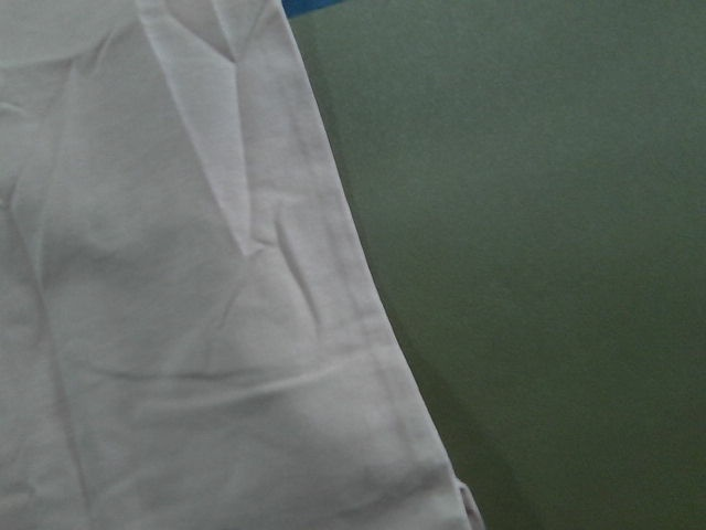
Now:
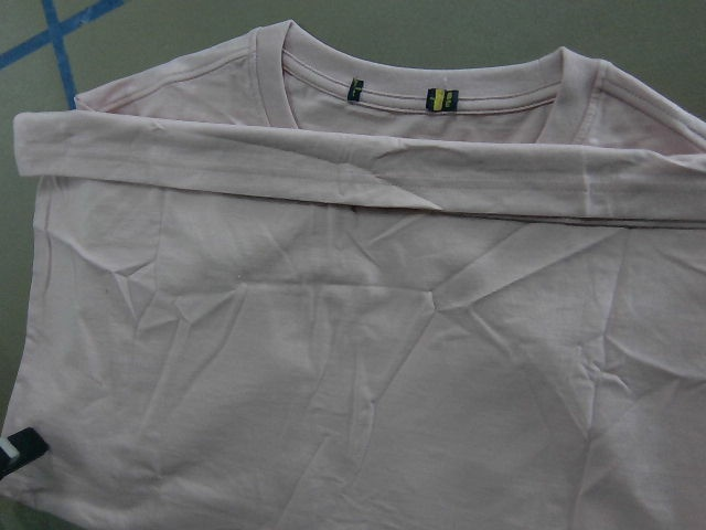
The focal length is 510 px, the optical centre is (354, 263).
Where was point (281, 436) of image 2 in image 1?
out of view
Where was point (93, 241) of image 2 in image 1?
out of view
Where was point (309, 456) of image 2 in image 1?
out of view
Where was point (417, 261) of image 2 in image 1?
out of view
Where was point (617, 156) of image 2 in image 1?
out of view
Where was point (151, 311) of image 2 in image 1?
out of view
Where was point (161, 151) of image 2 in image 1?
out of view
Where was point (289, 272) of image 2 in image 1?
out of view
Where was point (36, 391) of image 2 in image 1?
out of view
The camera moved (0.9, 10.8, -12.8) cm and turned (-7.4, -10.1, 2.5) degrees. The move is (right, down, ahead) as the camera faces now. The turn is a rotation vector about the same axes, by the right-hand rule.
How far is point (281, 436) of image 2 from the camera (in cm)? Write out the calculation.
Same point in image 1: out of view, so can't triangulate
Depth: about 31.9 cm
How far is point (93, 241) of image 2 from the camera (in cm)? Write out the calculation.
Same point in image 1: out of view, so can't triangulate
Depth: about 35.1 cm
